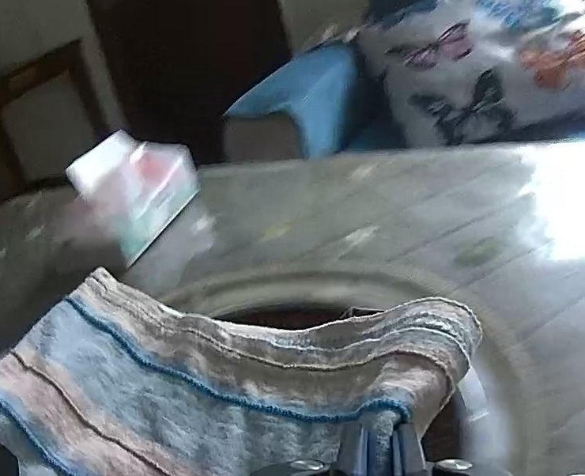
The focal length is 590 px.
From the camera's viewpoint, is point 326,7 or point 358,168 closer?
point 358,168

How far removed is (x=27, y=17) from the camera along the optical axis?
2.434 m

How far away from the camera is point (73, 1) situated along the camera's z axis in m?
2.315

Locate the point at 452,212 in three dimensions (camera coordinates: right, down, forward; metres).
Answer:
(0.118, -0.020, 0.426)

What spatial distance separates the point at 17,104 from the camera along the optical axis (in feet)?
8.819

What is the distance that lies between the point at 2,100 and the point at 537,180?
2273 millimetres

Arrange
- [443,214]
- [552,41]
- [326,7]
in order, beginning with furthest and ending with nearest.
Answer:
[326,7] > [552,41] > [443,214]

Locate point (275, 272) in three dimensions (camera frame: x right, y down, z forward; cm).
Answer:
(-1.2, 2.4, 42.1)

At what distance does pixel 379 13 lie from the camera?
1.752 m

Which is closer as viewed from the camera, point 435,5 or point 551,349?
point 551,349

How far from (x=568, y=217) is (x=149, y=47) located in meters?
2.492

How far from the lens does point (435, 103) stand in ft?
4.522

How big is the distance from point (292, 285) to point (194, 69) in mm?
2237

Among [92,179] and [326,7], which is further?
[326,7]

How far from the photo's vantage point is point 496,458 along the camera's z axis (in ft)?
0.754

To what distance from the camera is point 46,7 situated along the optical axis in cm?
237.8

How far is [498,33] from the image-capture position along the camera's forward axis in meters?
1.371

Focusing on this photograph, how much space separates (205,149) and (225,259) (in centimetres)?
219.8

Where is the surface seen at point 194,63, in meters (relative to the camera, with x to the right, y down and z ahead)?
(-0.433, -0.752, 2.446)

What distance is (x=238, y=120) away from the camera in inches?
52.52

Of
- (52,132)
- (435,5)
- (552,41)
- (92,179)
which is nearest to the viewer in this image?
(92,179)

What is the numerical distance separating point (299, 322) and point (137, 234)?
0.195 meters

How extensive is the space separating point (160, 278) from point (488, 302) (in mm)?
254
